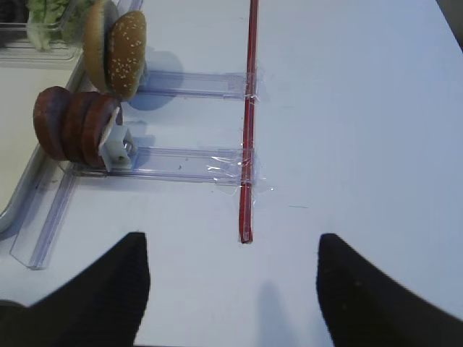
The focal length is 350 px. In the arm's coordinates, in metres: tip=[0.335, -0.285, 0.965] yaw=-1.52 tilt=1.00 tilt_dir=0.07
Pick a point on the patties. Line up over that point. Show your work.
Patties: at (73, 126)
Going straight down, the gripper lands at: (237, 343)
Error right in the image ≈ -0.134 m
Error up in the image ≈ 0.153 m
Image right, in the arm's axes = (cos(yaw), sin(yaw)) = (cos(-1.52), sin(-1.52)) = (0.051, -0.999)
Image up, in the arm's axes = (-sin(yaw), cos(yaw)) = (0.999, 0.051)
Move = error right × image right + error up × image up = -0.134 × (0.051, -0.999) + 0.153 × (0.999, 0.051) = (0.146, 0.142) m
New position = tip + move = (0.335, -0.285) + (0.146, 0.142) = (0.481, -0.143) m
Distance to move = √(0.146² + 0.142²) = 0.204 m
Lined up before the move (within 0.02 m)? 0.204 ≥ 0.02, so no
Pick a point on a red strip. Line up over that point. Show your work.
Red strip: at (249, 108)
Going straight down, the gripper lands at: (237, 343)
Error right in the image ≈ 0.015 m
Error up in the image ≈ 0.235 m
Image right, in the arm's axes = (cos(yaw), sin(yaw)) = (cos(-1.52), sin(-1.52)) = (0.051, -0.999)
Image up, in the arm's axes = (-sin(yaw), cos(yaw)) = (0.999, 0.051)
Move = error right × image right + error up × image up = 0.015 × (0.051, -0.999) + 0.235 × (0.999, 0.051) = (0.236, -0.003) m
New position = tip + move = (0.335, -0.285) + (0.236, -0.003) = (0.571, -0.288) m
Distance to move = √(0.236² + (-0.003)²) = 0.236 m
Lined up before the move (within 0.02 m)? 0.236 ≥ 0.02, so no
